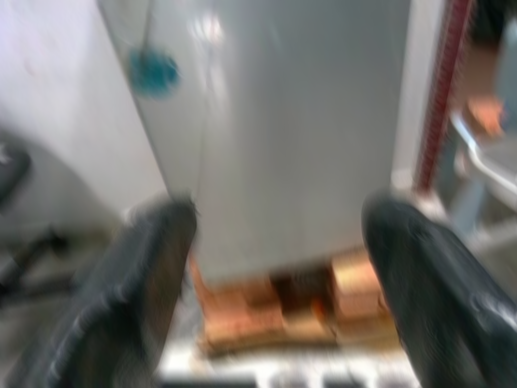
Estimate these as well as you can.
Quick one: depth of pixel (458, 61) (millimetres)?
954mm
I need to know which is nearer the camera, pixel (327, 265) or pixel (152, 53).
pixel (152, 53)
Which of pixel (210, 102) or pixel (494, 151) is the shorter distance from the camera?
pixel (210, 102)
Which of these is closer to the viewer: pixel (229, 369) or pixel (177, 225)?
pixel (177, 225)
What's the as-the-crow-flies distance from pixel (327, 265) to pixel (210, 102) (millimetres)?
525mm
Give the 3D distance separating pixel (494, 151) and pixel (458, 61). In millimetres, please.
381mm
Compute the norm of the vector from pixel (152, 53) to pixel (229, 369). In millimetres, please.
749mm
